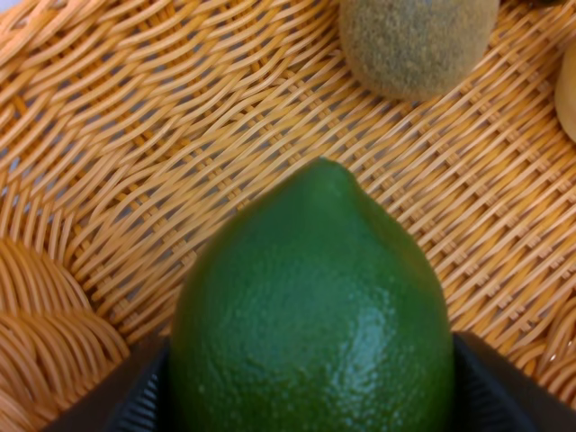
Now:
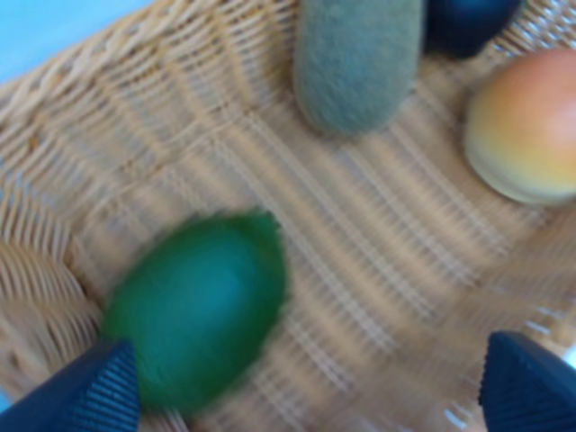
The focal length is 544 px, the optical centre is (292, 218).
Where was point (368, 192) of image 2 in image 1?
[437, 167]
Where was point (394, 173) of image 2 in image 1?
[469, 143]
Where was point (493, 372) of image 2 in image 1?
on the gripper
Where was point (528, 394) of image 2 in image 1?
on the gripper
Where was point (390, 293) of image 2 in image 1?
[472, 293]
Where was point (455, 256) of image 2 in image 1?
[553, 244]
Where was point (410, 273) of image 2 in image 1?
[497, 266]
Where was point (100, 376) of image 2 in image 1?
on the gripper
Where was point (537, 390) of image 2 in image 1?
on the gripper
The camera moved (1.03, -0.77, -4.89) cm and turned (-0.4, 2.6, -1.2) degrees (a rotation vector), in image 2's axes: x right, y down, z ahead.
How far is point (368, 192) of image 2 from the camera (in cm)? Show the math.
Match in image 1: (437, 167)
Lens distortion: small
With the camera's turn undone = (437, 167) rotated by (0.4, -2.6, 1.2) degrees = (412, 167)
Shift in x = 412 − 368 = 44 px
Pixels from centre = 412 − 292 = 120 px
Depth = (focal length × move right − pixels from centre × move ahead) ÷ shift = (544 × 1.03 − 120 × (-4.89)) ÷ 44 = (560.32 − (-586.8)) ÷ 44 = 1147.12 ÷ 44 = 26.1 cm
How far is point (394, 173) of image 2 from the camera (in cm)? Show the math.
Match in image 1: (469, 143)
Lens distortion: small
With the camera's turn undone = (469, 143) rotated by (0.4, -2.6, 1.2) degrees = (444, 144)
Shift in x = 444 − 394 = 50 px
Pixels from centre = 444 − 292 = 152 px
Depth = (focal length × move right − pixels from centre × move ahead) ÷ shift = (544 × 1.03 − 152 × (-4.89)) ÷ 50 = (560.32 − (-743.28)) ÷ 50 = 1303.6 ÷ 50 = 26.1 cm
